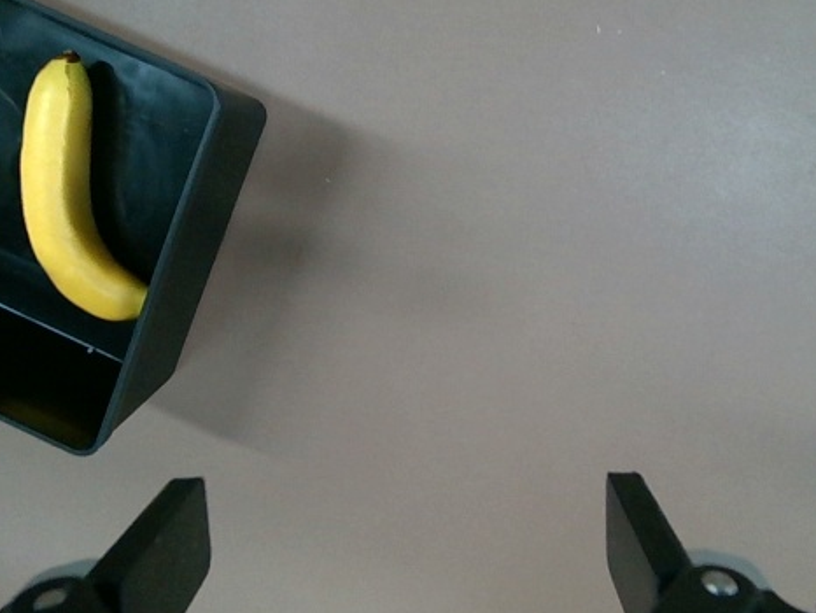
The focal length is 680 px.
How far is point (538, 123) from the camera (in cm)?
44.4
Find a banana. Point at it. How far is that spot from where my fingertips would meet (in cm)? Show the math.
Where the fingertips would meet: at (408, 487), depth ≈ 16.4 cm
Banana: at (69, 247), depth ≈ 45.1 cm
Ahead = object depth − fingertip depth = 45.1 − 16.4 = 28.7 cm
Right of the fingertips ≈ -24.6 cm
Down from the fingertips ≈ -5.5 cm
Straight-line distance = √(ahead² + right² + down²) = √(28.7² + (-24.6)² + (-5.5)²) = 38.2 cm
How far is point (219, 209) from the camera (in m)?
0.44
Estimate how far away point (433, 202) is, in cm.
46.0
